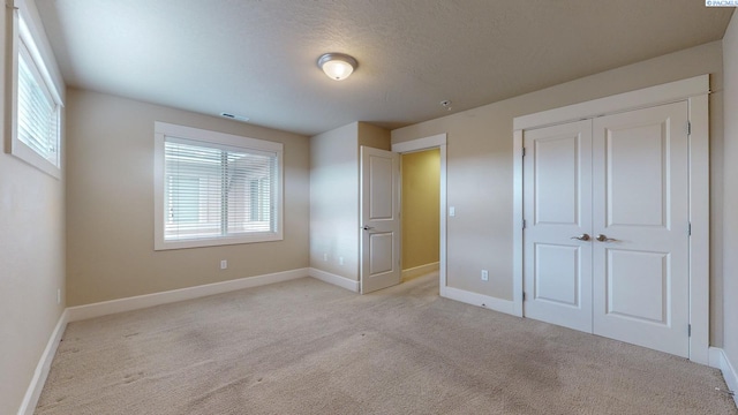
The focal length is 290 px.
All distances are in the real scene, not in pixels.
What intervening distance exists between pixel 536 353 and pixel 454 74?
254cm

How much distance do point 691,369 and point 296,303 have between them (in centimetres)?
359

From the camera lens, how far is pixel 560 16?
6.31 ft

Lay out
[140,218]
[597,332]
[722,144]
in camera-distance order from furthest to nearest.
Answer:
[140,218] → [597,332] → [722,144]

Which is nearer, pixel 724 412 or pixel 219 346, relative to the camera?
pixel 724 412

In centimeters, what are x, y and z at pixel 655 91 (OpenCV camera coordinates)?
(240, -97, 244)

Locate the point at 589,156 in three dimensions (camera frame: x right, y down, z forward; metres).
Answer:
(2.10, -0.49, 2.77)

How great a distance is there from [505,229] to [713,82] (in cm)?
197

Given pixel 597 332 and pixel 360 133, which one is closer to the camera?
pixel 597 332

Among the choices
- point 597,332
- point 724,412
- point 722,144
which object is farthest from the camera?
point 597,332

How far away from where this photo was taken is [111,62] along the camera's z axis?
8.33 ft

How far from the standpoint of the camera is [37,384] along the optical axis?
1.81 meters

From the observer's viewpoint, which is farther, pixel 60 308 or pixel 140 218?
pixel 140 218

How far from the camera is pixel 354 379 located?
2041 mm

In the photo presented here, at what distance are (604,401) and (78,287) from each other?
476 cm

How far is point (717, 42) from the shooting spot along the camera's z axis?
2207 millimetres

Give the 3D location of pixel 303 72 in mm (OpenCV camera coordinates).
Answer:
(-603, -1255, 2695)

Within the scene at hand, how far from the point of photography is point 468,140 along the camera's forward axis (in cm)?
367

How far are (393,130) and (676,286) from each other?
11.7 ft

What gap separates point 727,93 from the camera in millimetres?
2104

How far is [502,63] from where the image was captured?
2.53 metres

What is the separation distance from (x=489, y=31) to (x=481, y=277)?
2.63 meters

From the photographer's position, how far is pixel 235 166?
14.2 ft
